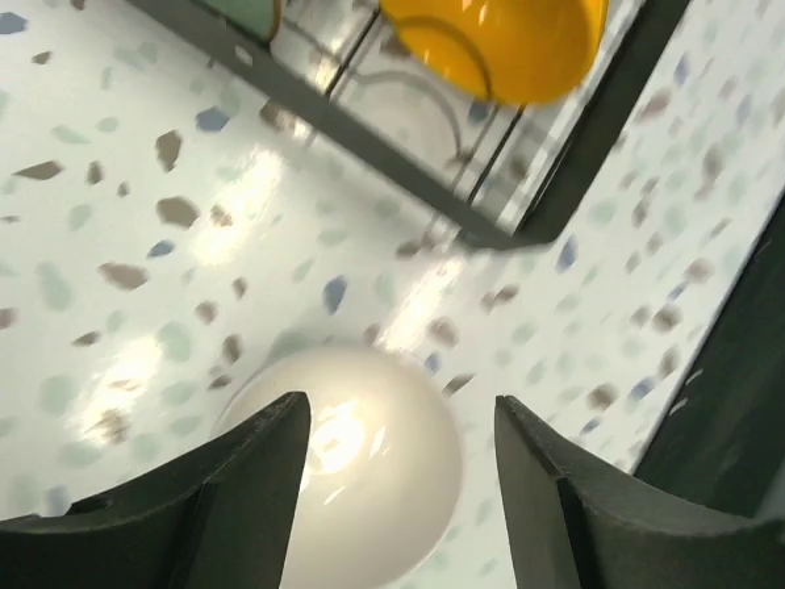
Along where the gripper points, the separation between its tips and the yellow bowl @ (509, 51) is 18.4 cm.
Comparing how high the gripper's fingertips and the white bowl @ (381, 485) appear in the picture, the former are higher.
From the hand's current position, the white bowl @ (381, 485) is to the left.
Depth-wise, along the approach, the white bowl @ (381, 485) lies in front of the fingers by 4.6 cm.
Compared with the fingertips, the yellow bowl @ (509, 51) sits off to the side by 4.9 cm right.
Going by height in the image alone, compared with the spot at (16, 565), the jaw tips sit higher.
